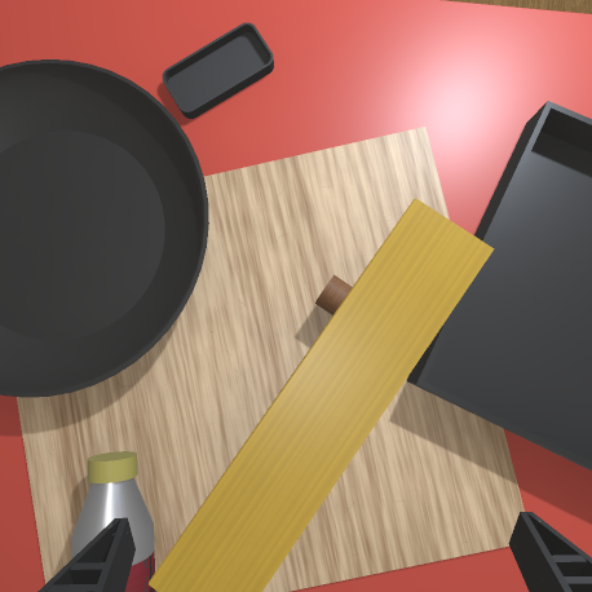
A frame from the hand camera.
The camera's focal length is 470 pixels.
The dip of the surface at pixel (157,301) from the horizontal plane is 30 deg.
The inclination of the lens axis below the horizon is 83 deg.
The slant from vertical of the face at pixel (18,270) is 90 deg.
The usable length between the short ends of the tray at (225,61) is 7 centimeters.
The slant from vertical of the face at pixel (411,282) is 90 deg.
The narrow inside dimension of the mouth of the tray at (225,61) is 3 centimeters.
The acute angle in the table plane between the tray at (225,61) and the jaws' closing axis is 31 deg.
